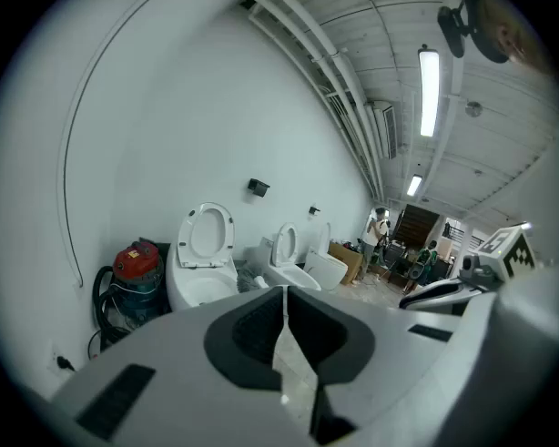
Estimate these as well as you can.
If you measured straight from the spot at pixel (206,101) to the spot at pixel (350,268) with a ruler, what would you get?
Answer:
3.11m
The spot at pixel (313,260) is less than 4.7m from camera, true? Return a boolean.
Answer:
true
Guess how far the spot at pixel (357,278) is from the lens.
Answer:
It's roughly 2.70m from the lens.
